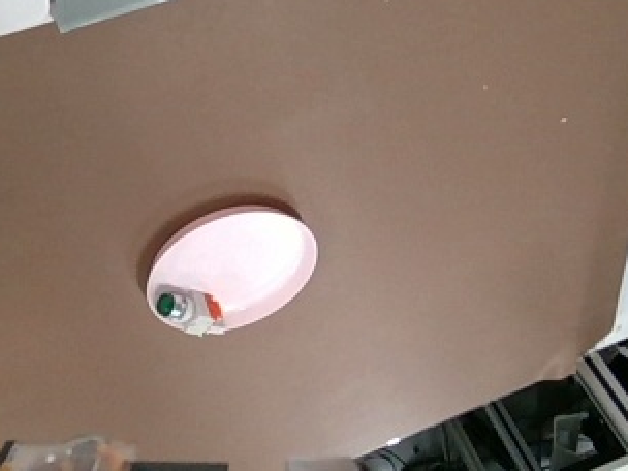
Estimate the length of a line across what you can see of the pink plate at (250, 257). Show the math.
Physical size: about 17.5 cm
Edges: (153, 268), (315, 268)
Size in pixels = 315 - 153 = 162 px
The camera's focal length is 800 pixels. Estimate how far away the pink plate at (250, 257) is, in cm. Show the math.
Distance from the camera = focal length * physical size / size in pixels = 800 * 17.5 / 162 = 86.4 cm
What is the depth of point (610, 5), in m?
0.722
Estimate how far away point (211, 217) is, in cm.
76.0
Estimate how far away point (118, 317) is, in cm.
84.5
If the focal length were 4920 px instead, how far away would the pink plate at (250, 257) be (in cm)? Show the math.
Distance from the camera = focal length * physical size / size in pixels = 4920 * 17.5 / 162 = 531.5 cm
